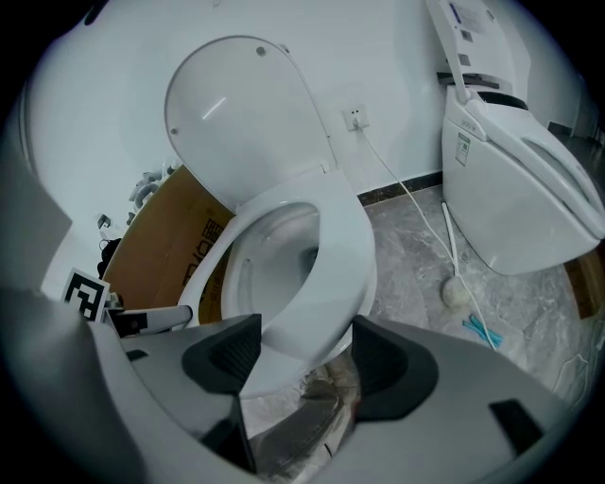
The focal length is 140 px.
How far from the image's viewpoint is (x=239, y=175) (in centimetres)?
33.8

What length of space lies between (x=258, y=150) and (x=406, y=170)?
66.4 centimetres

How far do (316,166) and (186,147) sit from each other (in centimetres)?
34.1

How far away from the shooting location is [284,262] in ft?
1.515

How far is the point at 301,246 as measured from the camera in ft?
1.588

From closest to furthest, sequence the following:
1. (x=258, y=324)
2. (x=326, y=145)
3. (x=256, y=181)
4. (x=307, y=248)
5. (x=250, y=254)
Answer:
(x=258, y=324) → (x=326, y=145) → (x=256, y=181) → (x=250, y=254) → (x=307, y=248)

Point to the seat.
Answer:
[331,256]

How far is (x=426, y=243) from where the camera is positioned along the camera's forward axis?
19.65 inches

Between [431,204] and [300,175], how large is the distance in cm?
68.8

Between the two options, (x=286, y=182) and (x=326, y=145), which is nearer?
(x=326, y=145)

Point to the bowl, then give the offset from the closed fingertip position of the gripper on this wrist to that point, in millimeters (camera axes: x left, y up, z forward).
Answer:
(274, 267), offset (85, -19, 330)

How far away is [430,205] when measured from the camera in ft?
1.860

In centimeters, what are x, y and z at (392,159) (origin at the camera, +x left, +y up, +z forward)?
(-39.1, 38.0, 51.8)

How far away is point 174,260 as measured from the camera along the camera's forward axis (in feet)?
1.013

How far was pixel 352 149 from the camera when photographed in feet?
1.645

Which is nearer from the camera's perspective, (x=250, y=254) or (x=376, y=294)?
(x=250, y=254)

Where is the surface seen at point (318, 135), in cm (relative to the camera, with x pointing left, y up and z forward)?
(-3.0, 23.5, 26.3)

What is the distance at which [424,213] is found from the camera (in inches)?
22.21

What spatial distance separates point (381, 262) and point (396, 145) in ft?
1.655
